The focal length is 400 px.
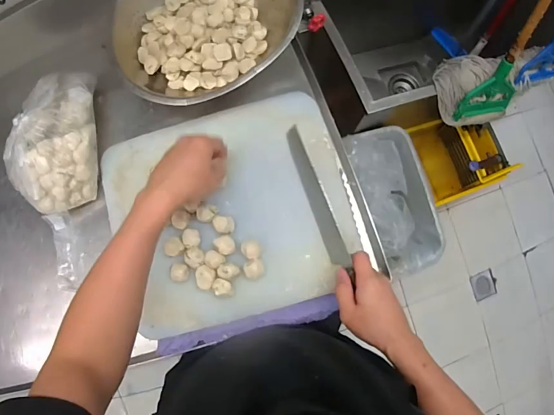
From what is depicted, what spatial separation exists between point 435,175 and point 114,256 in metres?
1.31

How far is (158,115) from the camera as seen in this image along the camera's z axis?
0.70 metres

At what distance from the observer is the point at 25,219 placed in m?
0.65

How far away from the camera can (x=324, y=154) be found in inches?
25.72

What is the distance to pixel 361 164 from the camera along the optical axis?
42.02 inches

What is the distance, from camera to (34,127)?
1.840 feet

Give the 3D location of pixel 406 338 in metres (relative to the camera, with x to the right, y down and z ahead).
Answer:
(0.166, 0.167, 0.470)

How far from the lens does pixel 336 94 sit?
3.565 feet

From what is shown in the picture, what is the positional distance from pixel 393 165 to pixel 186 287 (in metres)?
0.70

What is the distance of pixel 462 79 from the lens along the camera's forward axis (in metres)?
0.84

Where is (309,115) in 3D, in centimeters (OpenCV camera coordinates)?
(5.6, -15.7, 66.2)

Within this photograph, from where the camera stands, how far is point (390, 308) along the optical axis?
18.98 inches

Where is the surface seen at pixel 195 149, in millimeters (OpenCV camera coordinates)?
(-104, -74, 497)

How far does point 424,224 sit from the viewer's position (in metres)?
1.05
